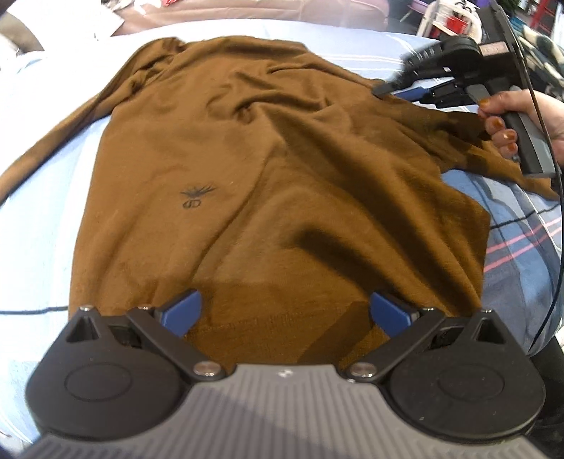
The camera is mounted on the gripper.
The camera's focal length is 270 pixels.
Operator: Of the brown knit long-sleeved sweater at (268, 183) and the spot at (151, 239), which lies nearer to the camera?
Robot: the spot at (151, 239)
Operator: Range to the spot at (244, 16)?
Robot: approximately 737 mm
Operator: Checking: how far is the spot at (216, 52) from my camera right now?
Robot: approximately 251 mm
